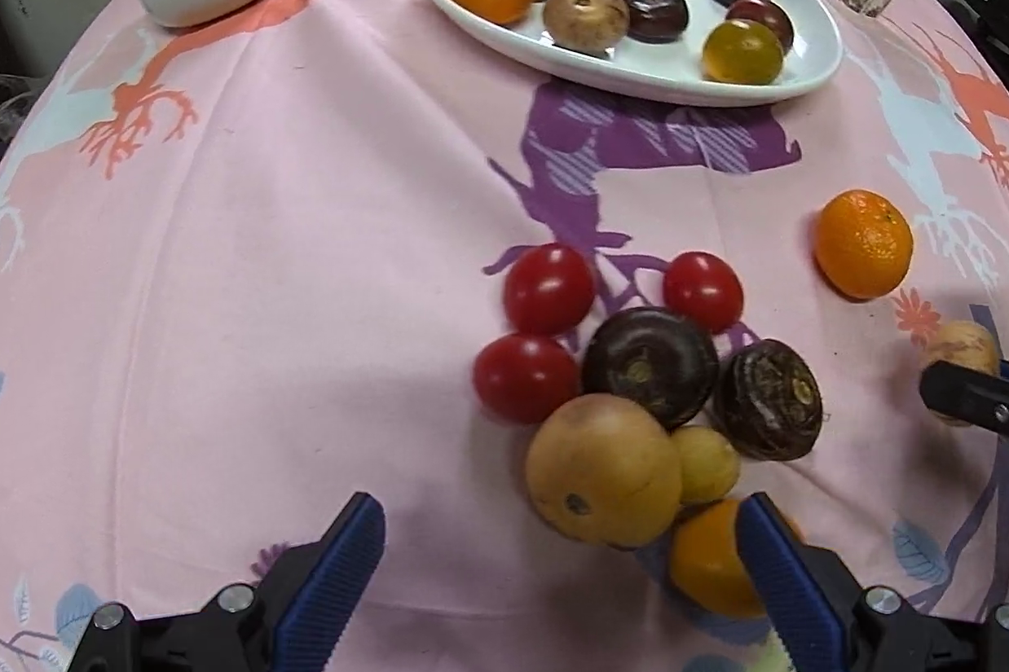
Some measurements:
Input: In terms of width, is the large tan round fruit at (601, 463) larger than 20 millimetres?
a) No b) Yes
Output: b)
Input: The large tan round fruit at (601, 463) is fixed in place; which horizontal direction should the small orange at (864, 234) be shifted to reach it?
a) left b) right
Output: a)
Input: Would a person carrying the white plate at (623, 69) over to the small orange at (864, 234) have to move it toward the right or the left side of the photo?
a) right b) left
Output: a)
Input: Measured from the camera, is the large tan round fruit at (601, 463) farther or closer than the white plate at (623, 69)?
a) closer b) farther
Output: a)
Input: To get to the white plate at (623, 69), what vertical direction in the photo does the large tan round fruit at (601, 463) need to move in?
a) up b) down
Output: a)
